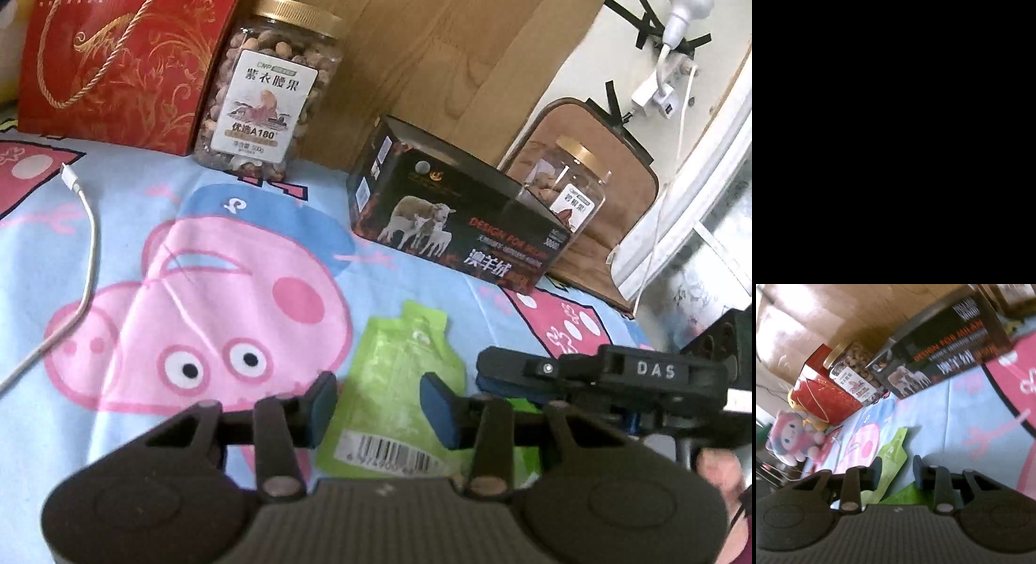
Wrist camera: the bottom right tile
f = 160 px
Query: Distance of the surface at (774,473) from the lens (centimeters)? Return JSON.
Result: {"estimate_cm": 63.9}
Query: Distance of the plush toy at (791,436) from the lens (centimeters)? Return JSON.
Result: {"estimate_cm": 44.4}
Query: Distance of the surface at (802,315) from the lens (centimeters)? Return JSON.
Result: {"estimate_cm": 32.6}
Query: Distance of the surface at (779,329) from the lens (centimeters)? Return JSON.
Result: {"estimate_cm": 36.5}
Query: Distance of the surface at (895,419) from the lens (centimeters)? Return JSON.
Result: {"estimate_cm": 24.4}
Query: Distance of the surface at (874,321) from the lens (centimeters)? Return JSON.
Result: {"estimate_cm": 33.6}
